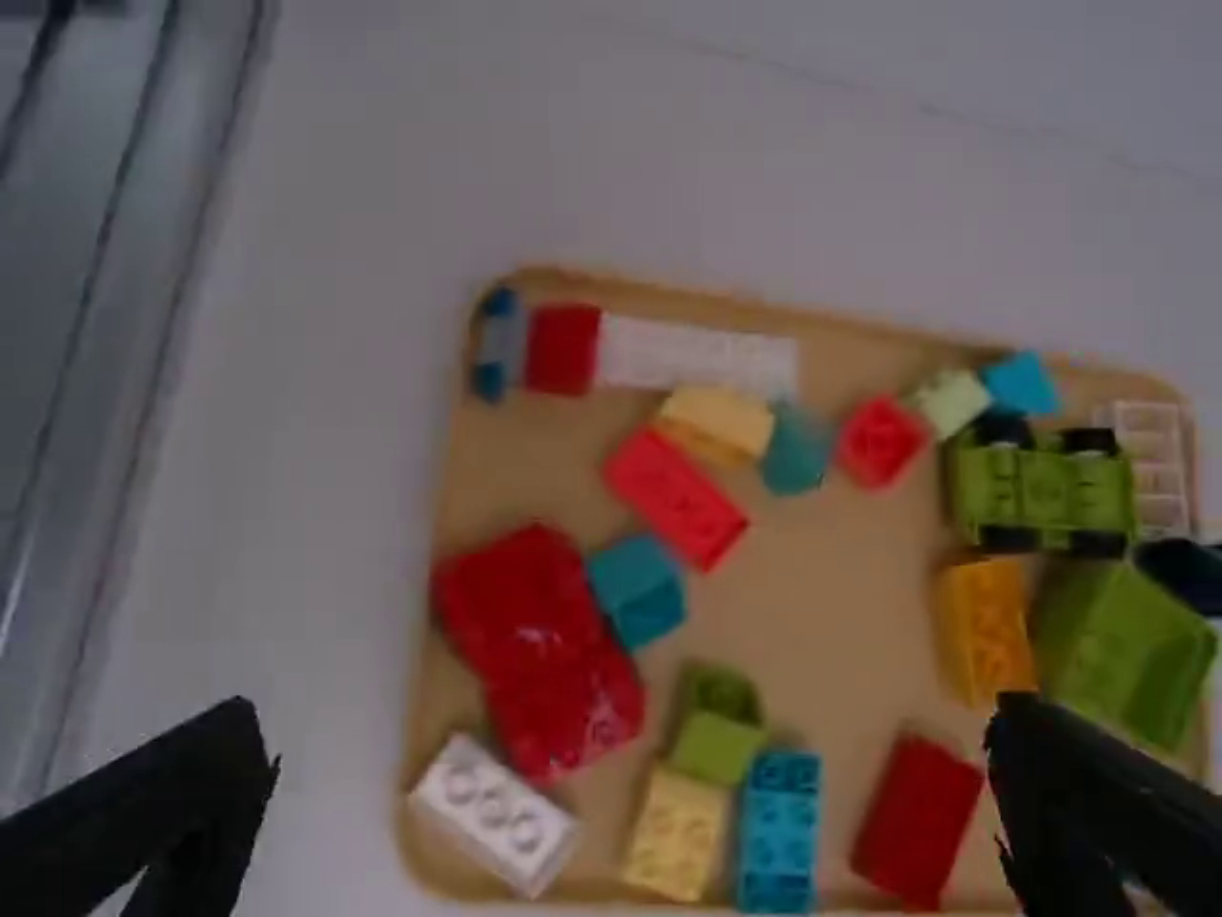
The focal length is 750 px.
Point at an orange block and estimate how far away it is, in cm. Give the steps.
Pixel: (988, 629)
Edges: (978, 556), (987, 710)
Size in pixels = sqrt((987 - 978)^2 + (710 - 556)^2) = 154 px
Actual size ≈ 6.9 cm
Depth = focal length * actual size / size in pixels = 750 * 6.9 / 154 = 33.6 cm
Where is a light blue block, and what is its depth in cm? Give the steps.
Pixel: (779, 830)
Edges: (735, 828), (817, 832)
Size in pixels = sqrt((817 - 735)^2 + (832 - 828)^2) = 82 px
Actual size ≈ 3.4 cm
Depth = focal length * actual size / size in pixels = 750 * 3.4 / 82 = 31.1 cm
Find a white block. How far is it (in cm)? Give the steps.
Pixel: (491, 814)
Edges: (428, 767), (561, 871)
Size in pixels = sqrt((561 - 428)^2 + (871 - 767)^2) = 169 px
Actual size ≈ 6.7 cm
Depth = focal length * actual size / size in pixels = 750 * 6.7 / 169 = 29.7 cm
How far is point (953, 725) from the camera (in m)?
0.347
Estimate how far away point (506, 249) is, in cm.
34.5
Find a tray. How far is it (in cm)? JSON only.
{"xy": [842, 640], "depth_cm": 34.3}
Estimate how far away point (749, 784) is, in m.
0.306
